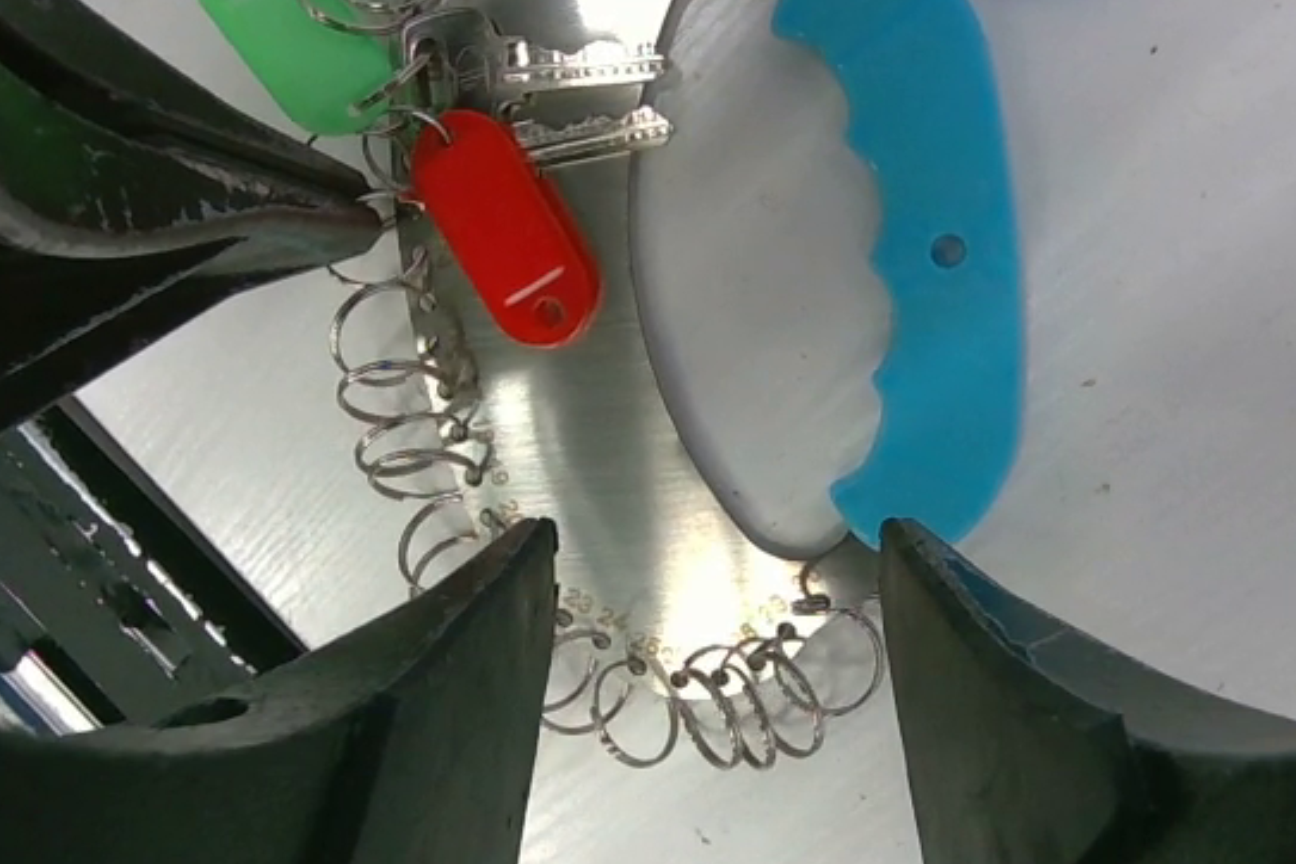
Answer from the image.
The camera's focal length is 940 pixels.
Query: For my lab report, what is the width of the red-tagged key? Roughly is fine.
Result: Roughly 2 cm.
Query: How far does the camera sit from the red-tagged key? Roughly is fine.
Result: Roughly 18 cm.
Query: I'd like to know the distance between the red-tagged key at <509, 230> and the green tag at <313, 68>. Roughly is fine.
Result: Roughly 5 cm.
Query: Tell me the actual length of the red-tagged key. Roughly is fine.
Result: Roughly 5 cm.
